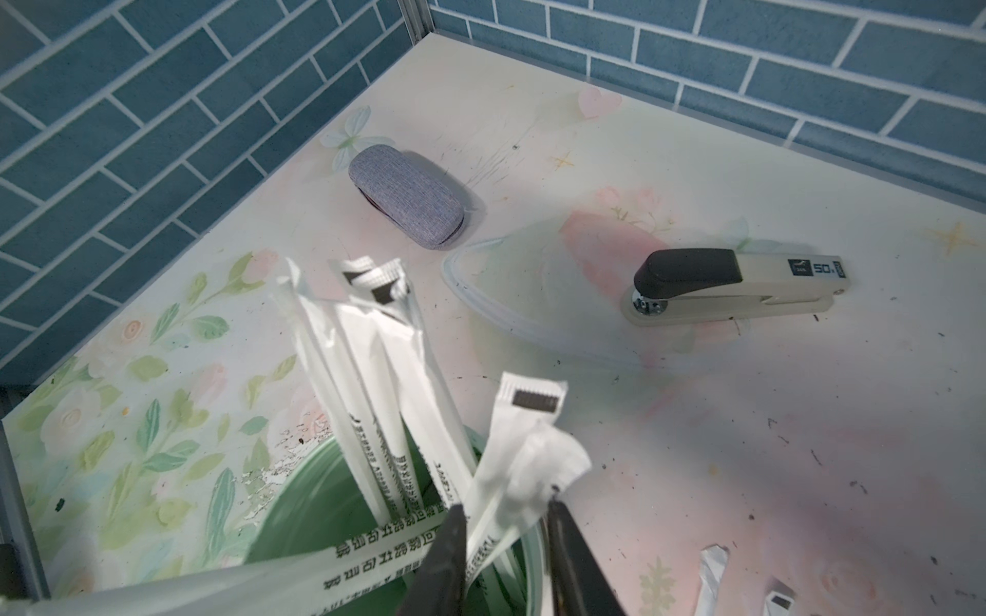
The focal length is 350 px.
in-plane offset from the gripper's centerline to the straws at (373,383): Left by 1.5 in, up by 0.9 in.
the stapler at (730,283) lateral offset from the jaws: Right by 6.4 in.
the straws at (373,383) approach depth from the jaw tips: 1.0 in.
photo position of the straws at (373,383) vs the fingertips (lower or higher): Higher.
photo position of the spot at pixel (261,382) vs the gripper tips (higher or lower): Higher.
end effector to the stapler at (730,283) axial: 6.6 in.
